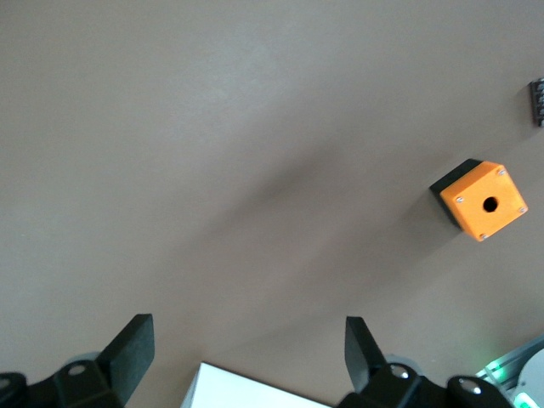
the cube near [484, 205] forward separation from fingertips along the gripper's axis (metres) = 0.273
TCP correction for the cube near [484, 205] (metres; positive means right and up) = 0.294, 0.028
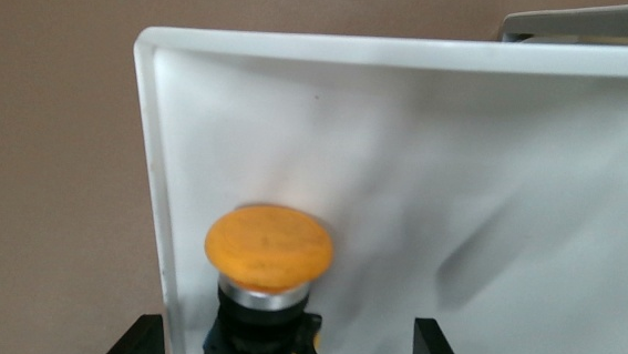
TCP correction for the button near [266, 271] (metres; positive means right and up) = -0.006, 0.032
